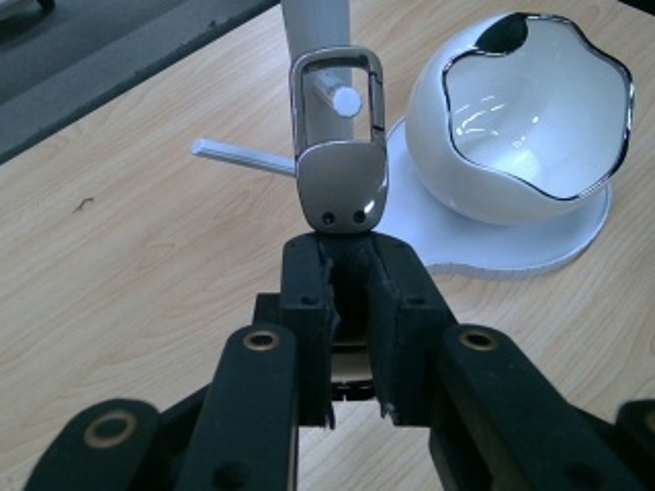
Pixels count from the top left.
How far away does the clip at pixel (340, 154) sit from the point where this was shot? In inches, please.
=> ~4.5 inches
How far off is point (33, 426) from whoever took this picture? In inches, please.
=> ~10.9 inches
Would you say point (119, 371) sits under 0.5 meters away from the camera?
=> Yes
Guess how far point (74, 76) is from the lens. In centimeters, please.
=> ~139.6 centimeters
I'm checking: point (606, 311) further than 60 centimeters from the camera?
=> No
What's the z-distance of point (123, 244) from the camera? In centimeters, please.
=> ~34.3 centimeters
